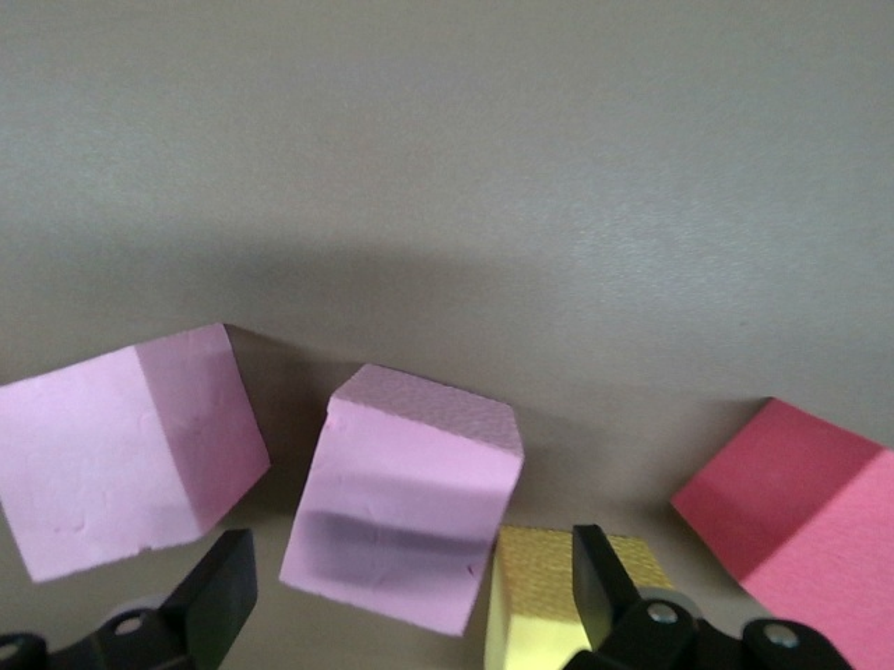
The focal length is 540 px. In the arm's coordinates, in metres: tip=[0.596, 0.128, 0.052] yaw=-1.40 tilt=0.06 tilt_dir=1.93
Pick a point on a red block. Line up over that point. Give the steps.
Red block: at (795, 504)
Where the gripper would land: (414, 533)
Error right in the picture ≈ 0.118 m
Error up in the picture ≈ 0.006 m
Picture right, in the arm's axes = (cos(yaw), sin(yaw)) = (cos(-1.40), sin(-1.40)) = (0.170, -0.985)
Picture up, in the arm's axes = (-sin(yaw), cos(yaw)) = (0.985, 0.170)
Move = error right × picture right + error up × picture up = 0.118 × (0.170, -0.985) + 0.006 × (0.985, 0.170) = (0.026, -0.115) m
Target = tip + move = (0.596, 0.128) + (0.026, -0.115) = (0.622, 0.013) m
Distance to move = √(0.026² + (-0.115)²) = 0.118 m
Lined up already (within 0.02 m)? 0.118 ≥ 0.02, so no
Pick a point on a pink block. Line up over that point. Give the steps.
Pink block: at (404, 515)
Where the gripper would land: (414, 533)
Error right in the picture ≈ -0.003 m
Error up in the picture ≈ 0.007 m
Picture right, in the arm's axes = (cos(yaw), sin(yaw)) = (cos(-1.40), sin(-1.40)) = (0.170, -0.985)
Picture up, in the arm's axes = (-sin(yaw), cos(yaw)) = (0.985, 0.170)
Move = error right × picture right + error up × picture up = -0.003 × (0.170, -0.985) + 0.007 × (0.985, 0.170) = (0.006, 0.004) m
Target = tip + move = (0.596, 0.128) + (0.006, 0.004) = (0.602, 0.132) m
Distance to move = √(0.006² + 0.004²) = 0.007 m
Lined up already (within 0.02 m)? 0.007 < 0.02, so yes
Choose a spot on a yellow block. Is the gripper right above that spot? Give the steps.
Yellow block: at (560, 600)
Where the gripper would land: (414, 533)
Error right in the picture ≈ 0.047 m
Error up in the picture ≈ -0.029 m
Picture right, in the arm's axes = (cos(yaw), sin(yaw)) = (cos(-1.40), sin(-1.40)) = (0.170, -0.985)
Picture up, in the arm's axes = (-sin(yaw), cos(yaw)) = (0.985, 0.170)
Move = error right × picture right + error up × picture up = 0.047 × (0.170, -0.985) + (-0.029) × (0.985, 0.170) = (-0.021, -0.051) m
Target = tip + move = (0.596, 0.128) + (-0.021, -0.051) = (0.575, 0.077) m
Distance to move = √((-0.021)² + (-0.051)²) = 0.055 m
Lined up (within 0.02 m)? 0.055 ≥ 0.02, so no
